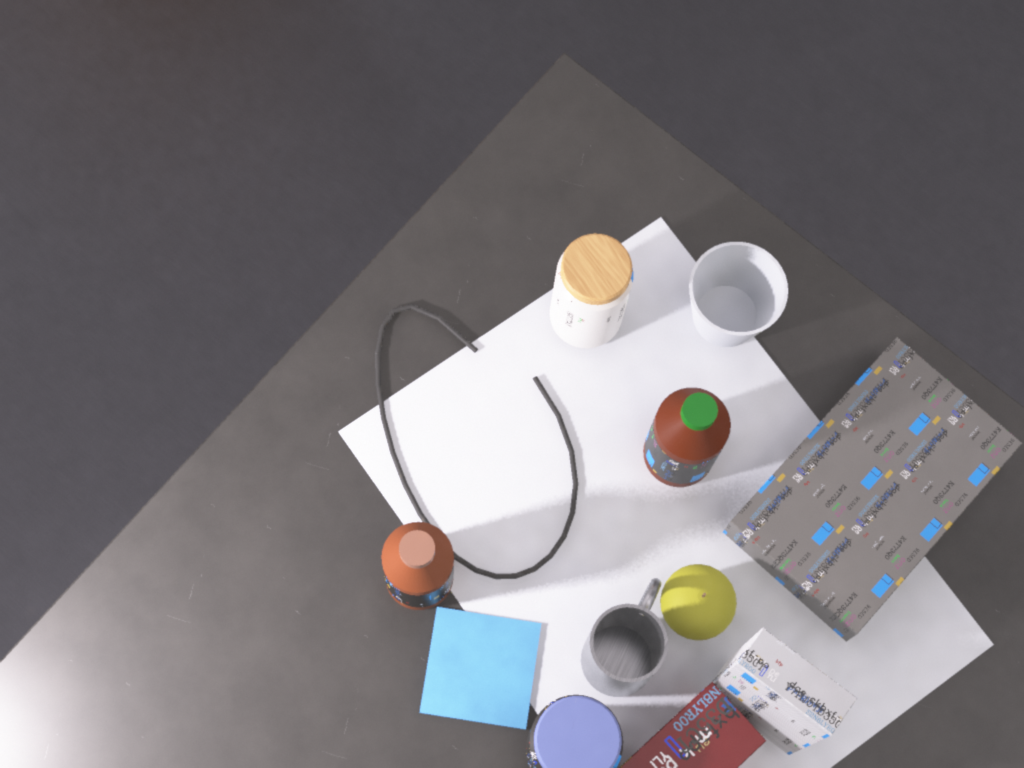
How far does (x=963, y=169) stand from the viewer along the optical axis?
9.125 ft

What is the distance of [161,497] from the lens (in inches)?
64.17

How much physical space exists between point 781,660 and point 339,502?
44.3 centimetres

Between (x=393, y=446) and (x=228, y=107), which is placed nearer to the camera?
(x=393, y=446)

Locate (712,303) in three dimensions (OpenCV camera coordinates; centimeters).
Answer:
(19.0, -7.6, 169.4)

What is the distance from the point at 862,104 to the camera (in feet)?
9.209

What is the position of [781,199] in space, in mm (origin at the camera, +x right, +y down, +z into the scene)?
(415, -284, 2757)

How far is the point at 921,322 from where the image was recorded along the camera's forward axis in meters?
2.708

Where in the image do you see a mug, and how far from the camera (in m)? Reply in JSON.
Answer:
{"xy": [625, 646], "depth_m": 1.600}

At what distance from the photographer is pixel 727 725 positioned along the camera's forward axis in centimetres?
151.4

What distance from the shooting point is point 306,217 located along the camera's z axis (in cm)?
272.2

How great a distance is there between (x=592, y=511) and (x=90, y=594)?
0.458 meters

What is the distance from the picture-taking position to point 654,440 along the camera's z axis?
1.574 m

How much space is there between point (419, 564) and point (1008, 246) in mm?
1556

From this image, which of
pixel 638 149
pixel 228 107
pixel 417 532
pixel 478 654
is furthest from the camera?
pixel 228 107

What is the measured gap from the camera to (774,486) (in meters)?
1.600

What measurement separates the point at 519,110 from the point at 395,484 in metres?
0.393

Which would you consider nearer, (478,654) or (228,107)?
(478,654)
